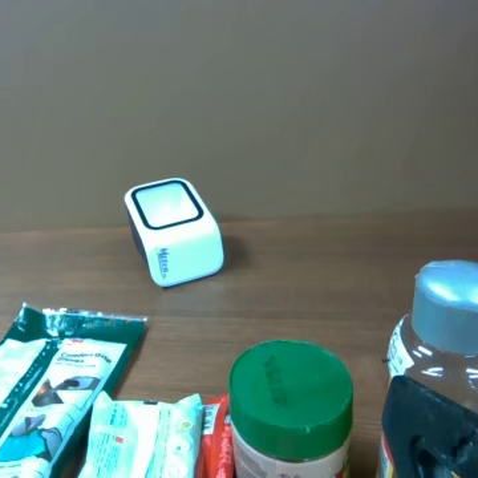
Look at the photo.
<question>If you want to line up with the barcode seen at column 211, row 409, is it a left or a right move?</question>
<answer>For the barcode seen at column 211, row 409, it's right.</answer>
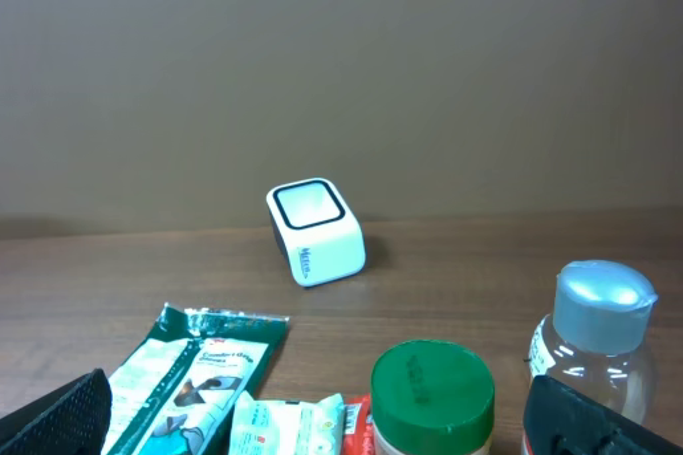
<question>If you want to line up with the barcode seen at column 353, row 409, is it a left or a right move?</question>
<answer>For the barcode seen at column 353, row 409, it's right.</answer>
